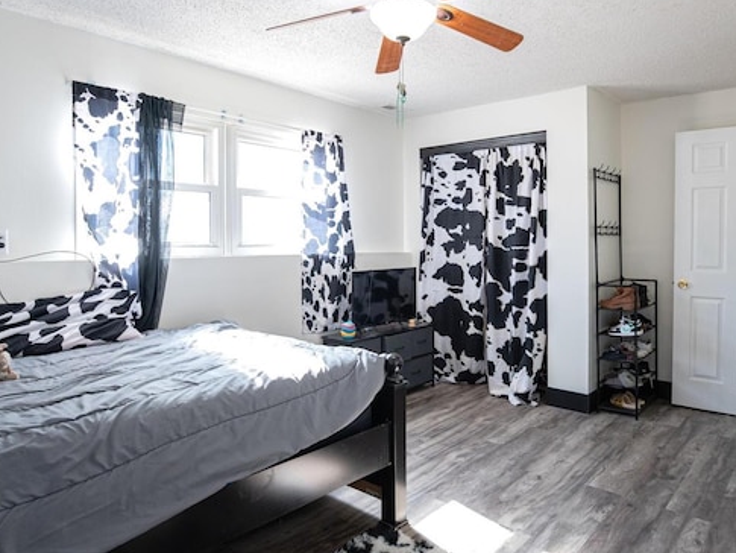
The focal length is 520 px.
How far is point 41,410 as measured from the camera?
1.59m

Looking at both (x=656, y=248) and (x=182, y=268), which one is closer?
(x=182, y=268)

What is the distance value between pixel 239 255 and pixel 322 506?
1.73m

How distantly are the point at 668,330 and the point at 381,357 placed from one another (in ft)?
10.2

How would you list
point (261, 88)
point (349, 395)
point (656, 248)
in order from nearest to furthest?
point (349, 395) < point (261, 88) < point (656, 248)

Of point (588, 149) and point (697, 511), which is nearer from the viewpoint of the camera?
point (697, 511)

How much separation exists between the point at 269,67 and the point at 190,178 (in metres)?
0.91

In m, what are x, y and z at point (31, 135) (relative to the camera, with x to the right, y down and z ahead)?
(-1.75, -0.73, 2.61)

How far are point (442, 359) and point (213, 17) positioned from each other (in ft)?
11.1

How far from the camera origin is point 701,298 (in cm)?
404

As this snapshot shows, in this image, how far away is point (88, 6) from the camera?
2.45m

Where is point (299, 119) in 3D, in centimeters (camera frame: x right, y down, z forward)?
(-54, -123, 400)

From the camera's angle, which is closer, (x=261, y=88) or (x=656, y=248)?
(x=261, y=88)

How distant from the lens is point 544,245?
4.16 meters

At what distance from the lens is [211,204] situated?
347cm

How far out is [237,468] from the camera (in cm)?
176

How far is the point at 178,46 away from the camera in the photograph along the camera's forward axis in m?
2.99

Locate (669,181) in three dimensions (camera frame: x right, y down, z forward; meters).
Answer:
(2.45, -0.78, 4.26)

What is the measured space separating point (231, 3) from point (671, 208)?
146 inches

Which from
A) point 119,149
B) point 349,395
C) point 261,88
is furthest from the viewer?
point 261,88

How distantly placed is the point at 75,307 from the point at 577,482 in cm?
279

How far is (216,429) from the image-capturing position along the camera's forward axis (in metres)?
1.72

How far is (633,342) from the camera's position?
4.03 meters
